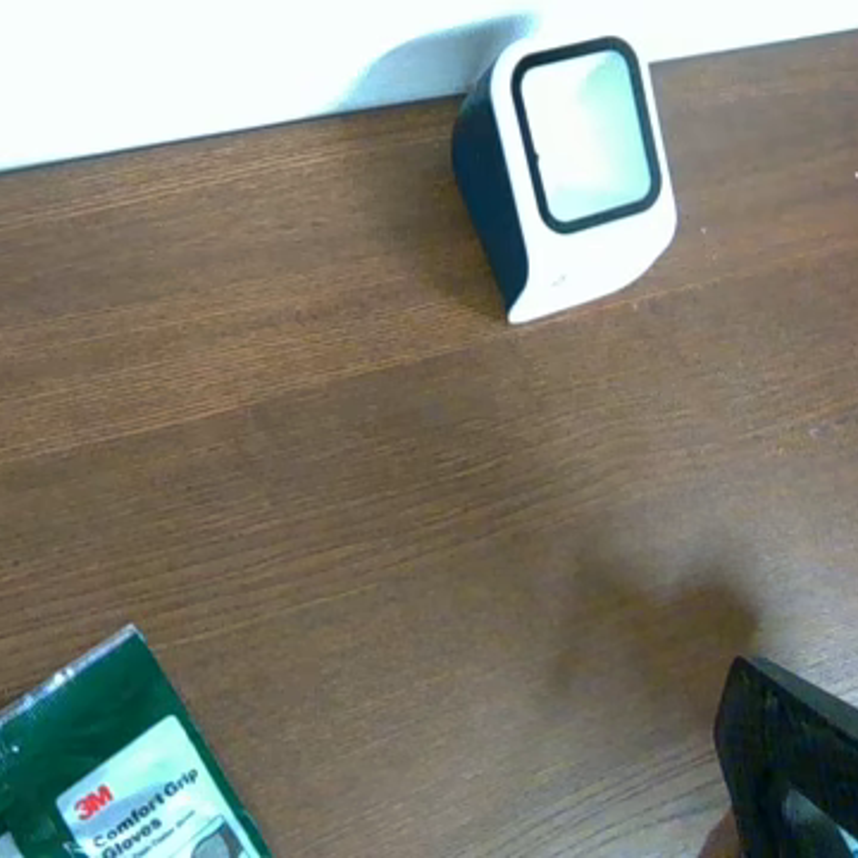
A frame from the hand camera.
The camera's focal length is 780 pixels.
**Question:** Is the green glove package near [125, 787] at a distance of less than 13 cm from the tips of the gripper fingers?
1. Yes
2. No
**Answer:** 2. No

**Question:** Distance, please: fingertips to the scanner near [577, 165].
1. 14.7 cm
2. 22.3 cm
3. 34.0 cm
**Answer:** 3. 34.0 cm

